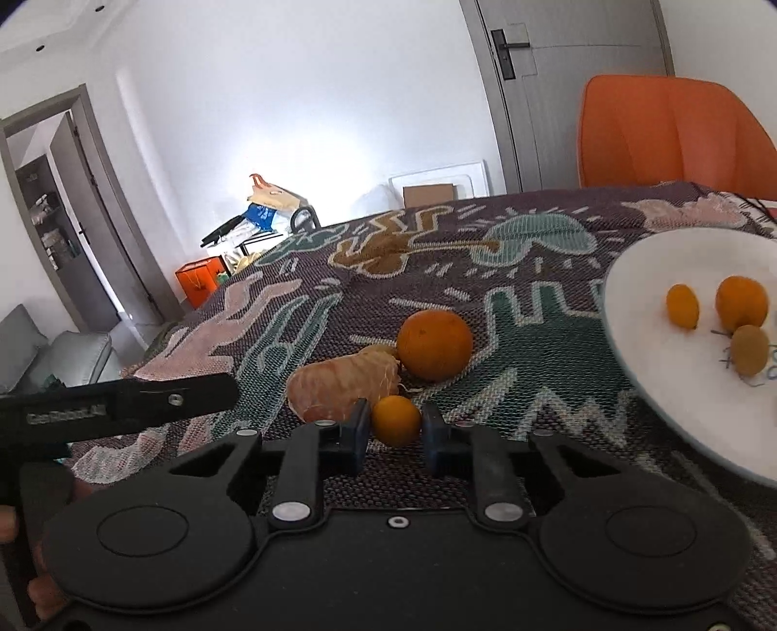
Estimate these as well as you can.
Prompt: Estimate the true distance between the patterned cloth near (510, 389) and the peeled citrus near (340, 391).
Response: Roughly 9.1 cm

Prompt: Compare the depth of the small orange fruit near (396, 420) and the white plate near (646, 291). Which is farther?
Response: The white plate

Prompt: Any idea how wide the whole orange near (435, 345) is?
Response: Roughly 4.2 cm

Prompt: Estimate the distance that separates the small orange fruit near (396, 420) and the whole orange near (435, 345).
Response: Roughly 7.4 cm

